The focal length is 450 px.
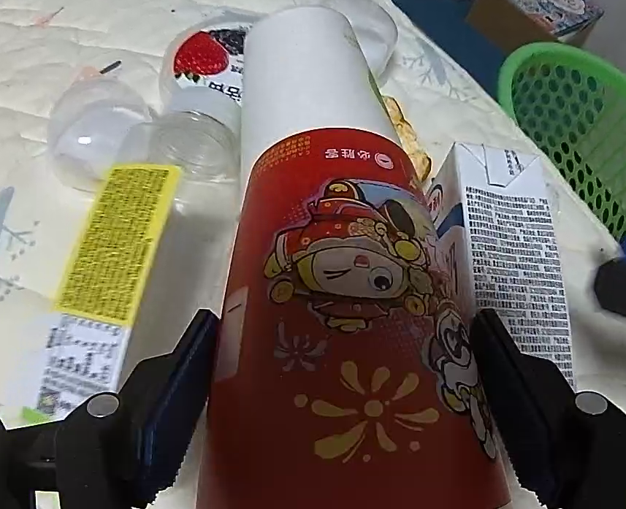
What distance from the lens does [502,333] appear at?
0.325 ft

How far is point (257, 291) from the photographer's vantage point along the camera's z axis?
10.8 centimetres

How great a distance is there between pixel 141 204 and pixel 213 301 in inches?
2.43

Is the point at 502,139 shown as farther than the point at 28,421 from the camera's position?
Yes

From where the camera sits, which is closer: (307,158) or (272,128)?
(307,158)

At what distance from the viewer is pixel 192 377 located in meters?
0.097

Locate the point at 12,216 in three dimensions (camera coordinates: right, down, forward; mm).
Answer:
(-153, -14, 191)

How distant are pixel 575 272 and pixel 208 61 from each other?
0.241 m

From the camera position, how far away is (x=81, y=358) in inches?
4.68

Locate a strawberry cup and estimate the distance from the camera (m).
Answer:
(206,71), 0.224 m

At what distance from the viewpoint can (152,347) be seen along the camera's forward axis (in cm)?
17.9

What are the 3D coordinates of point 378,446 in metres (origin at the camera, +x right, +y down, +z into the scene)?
(0.012, 0.037, 0.079)

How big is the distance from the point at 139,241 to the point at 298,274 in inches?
2.57

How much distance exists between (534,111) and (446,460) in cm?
48.6

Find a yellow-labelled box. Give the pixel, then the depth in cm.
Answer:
[111, 261], 13.6 cm

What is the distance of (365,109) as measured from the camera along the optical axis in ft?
0.503

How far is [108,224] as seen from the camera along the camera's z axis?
14.3 cm

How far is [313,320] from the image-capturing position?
0.097 metres

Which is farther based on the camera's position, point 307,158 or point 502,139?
point 502,139
